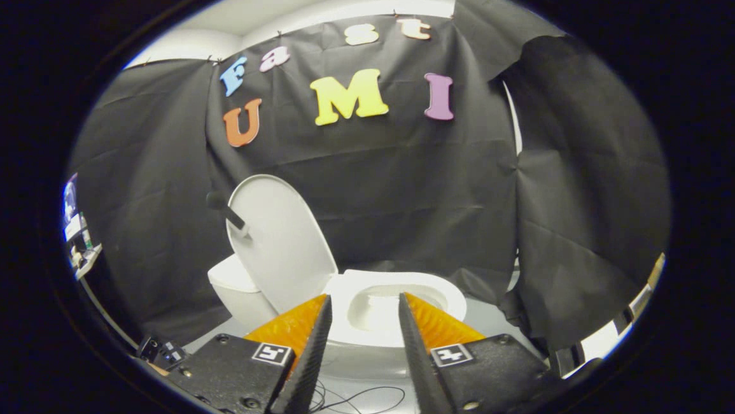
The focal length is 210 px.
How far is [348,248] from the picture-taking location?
127.1 centimetres

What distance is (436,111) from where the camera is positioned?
912 mm

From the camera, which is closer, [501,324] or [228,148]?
[501,324]

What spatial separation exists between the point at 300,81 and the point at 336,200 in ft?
2.92

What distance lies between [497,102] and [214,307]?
2268mm

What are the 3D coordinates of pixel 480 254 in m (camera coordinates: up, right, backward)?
(-0.311, 0.662, -1.037)

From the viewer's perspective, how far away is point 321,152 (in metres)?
1.10

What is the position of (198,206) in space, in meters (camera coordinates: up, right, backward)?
(0.027, -1.171, -1.051)

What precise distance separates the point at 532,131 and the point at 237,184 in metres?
1.69

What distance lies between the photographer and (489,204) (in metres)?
0.94

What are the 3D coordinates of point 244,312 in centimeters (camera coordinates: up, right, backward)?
(-26.0, -27.3, -32.8)

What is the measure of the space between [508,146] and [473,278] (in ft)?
2.93

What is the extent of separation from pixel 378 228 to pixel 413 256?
31.3 centimetres

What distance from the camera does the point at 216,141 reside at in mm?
1071

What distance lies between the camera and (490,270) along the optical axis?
3.238 feet

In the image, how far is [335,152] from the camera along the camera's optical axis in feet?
3.59

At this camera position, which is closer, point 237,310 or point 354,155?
point 237,310

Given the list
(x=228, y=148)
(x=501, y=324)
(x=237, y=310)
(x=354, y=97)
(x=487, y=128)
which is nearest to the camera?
(x=237, y=310)

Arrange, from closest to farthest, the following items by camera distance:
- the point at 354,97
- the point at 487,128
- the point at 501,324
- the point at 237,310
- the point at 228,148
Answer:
the point at 237,310
the point at 501,324
the point at 487,128
the point at 354,97
the point at 228,148

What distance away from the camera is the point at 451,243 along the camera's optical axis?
1.14 meters

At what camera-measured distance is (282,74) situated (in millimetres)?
949

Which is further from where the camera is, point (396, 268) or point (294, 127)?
point (396, 268)

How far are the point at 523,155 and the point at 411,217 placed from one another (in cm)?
73.6
